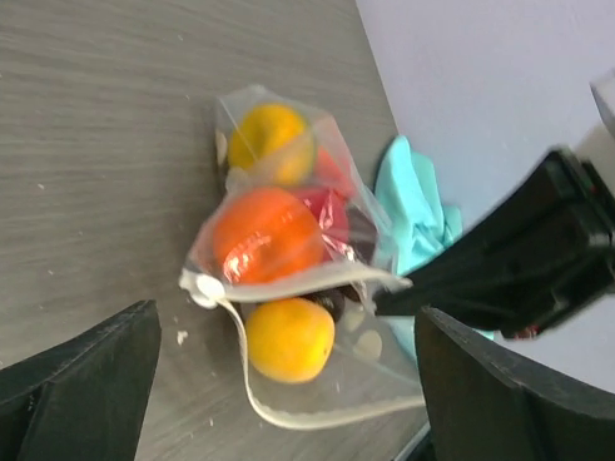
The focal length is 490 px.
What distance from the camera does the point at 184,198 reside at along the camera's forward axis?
0.38m

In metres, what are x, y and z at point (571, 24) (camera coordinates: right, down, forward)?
(0.357, -0.278, 0.685)

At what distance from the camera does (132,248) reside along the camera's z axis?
325 millimetres

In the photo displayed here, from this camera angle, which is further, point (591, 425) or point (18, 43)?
point (18, 43)

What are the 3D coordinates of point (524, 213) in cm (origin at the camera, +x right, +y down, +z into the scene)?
(11.0, -0.8, 25.3)

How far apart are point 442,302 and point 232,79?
0.31m

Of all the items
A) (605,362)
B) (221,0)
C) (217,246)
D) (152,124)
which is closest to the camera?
(217,246)

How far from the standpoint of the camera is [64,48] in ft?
1.09

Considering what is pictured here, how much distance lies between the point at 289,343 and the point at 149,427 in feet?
0.33

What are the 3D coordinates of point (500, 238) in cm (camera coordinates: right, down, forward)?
(10.1, 0.5, 26.0)

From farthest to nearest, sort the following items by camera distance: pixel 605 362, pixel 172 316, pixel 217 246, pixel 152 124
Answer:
pixel 605 362
pixel 152 124
pixel 172 316
pixel 217 246

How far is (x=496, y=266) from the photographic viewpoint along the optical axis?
0.847 ft

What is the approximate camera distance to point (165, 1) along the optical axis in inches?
16.94

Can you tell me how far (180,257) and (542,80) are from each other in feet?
1.97

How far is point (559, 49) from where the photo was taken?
0.70 meters

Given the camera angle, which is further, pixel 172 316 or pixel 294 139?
pixel 294 139

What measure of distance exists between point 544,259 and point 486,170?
559 mm

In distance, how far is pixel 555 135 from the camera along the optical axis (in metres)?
0.71

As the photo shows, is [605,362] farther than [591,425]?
Yes

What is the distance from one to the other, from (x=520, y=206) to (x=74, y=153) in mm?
268

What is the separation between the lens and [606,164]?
237 mm

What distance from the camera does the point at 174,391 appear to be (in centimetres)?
31.7

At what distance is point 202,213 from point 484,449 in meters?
0.32
